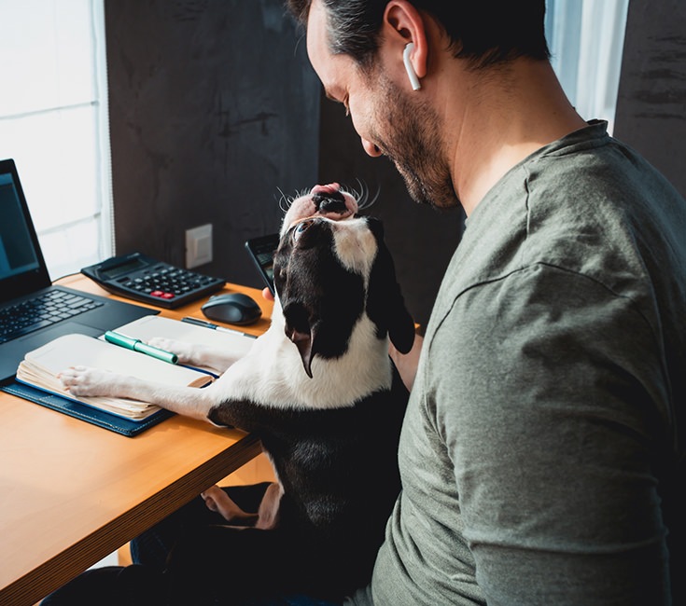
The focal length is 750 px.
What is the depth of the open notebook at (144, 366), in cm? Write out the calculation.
Opposite edges: (10, 394), (252, 338)
Physical span parallel to the image plane ≈ 39.4 cm
Span in the image = sqrt((252 - 10)^2 + (394 - 338)^2) = 248 px
Distance = focal length * physical span / span in the image = 750 * 39.4 / 248 = 119.2 cm
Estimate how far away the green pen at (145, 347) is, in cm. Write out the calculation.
Opposite edges: (103, 334), (178, 360)
Physical span parallel to the image plane ≈ 13.4 cm
Span in the image = sqrt((178 - 103)^2 + (360 - 334)^2) = 79 px
Distance = focal length * physical span / span in the image = 750 * 13.4 / 79 = 127.2 cm
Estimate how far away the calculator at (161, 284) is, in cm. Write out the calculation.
Opposite edges: (81, 270), (225, 283)
Physical span parallel to the image plane ≈ 30.9 cm
Span in the image = sqrt((225 - 81)^2 + (283 - 270)^2) = 145 px
Distance = focal length * physical span / span in the image = 750 * 30.9 / 145 = 159.8 cm
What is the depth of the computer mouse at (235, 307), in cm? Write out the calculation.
Opposite edges: (202, 305), (261, 315)
Physical span parallel to the image plane ≈ 11.6 cm
Span in the image = sqrt((261 - 202)^2 + (315 - 305)^2) = 60 px
Distance = focal length * physical span / span in the image = 750 * 11.6 / 60 = 145.0 cm
